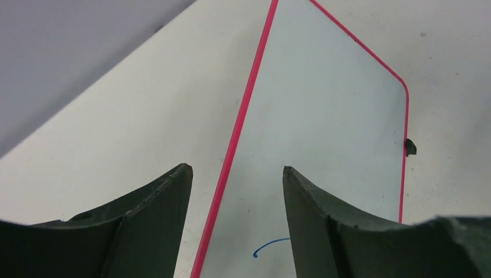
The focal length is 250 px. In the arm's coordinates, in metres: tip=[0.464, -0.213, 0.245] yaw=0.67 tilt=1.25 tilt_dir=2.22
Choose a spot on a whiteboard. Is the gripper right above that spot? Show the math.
Whiteboard: pixel (321, 124)
Where the gripper would land: (235, 191)
Offset right in the image: about 0.097 m
Offset up in the image: about 0.084 m
Image right, in the arm's axes = (cos(yaw), sin(yaw)) = (cos(0.67), sin(0.67)) = (0.784, 0.621)
Image up, in the arm's axes = (-sin(yaw), cos(yaw)) = (-0.621, 0.784)
Move = offset right * image right + offset up * image up = 0.097 * (0.784, 0.621) + 0.084 * (-0.621, 0.784) = (0.024, 0.126) m
New position = tip + move = (0.464, -0.213) + (0.024, 0.126) = (0.488, -0.087) m
Length of the move = sqrt(0.024^2 + 0.126^2) = 0.128 m
Lined up (within 0.02 m)? 0.128 >= 0.02, so no
